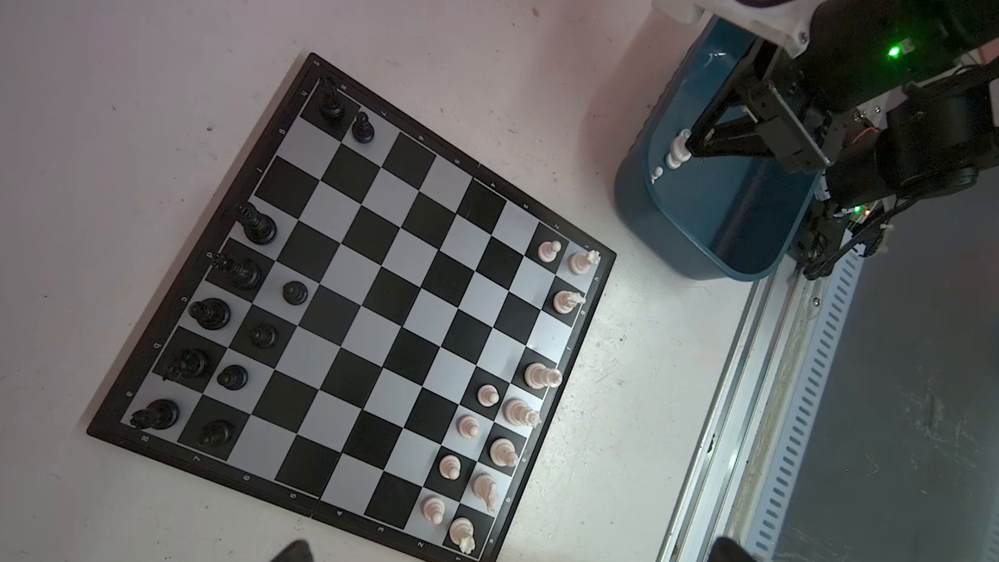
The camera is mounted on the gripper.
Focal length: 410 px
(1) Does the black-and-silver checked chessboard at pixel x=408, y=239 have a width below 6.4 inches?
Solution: no
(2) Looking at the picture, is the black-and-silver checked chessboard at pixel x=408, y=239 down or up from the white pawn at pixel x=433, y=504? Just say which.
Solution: up
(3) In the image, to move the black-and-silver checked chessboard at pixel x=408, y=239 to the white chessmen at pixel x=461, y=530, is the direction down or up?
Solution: down
